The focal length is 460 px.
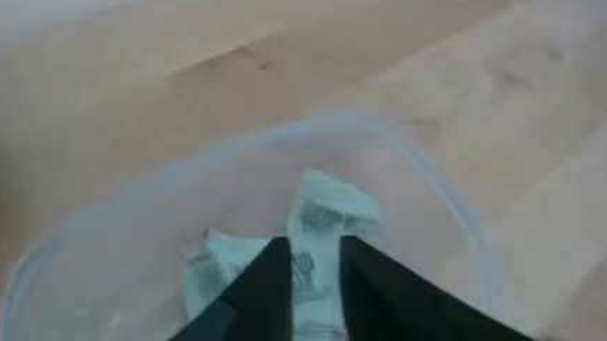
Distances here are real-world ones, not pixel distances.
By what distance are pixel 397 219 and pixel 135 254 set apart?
0.376 feet

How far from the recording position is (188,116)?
20.5cm

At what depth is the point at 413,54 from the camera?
0.27 meters

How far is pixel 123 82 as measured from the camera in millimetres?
204

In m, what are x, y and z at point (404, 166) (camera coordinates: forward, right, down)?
(0.227, 0.049, -0.002)

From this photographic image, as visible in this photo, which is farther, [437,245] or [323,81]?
[323,81]

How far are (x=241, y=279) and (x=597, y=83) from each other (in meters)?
0.31

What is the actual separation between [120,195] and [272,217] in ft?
0.21

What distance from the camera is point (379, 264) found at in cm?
8.9

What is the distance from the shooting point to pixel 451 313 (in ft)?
0.23

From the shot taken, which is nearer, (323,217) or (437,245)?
(323,217)

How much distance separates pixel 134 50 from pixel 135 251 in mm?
102

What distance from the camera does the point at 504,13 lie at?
0.32m

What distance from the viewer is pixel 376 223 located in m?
0.21

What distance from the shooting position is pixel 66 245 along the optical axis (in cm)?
16.1

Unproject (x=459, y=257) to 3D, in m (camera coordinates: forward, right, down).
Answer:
(0.211, 0.070, 0.039)

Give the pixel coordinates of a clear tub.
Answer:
(434, 195)

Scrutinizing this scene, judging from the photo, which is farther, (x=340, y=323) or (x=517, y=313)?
(x=517, y=313)
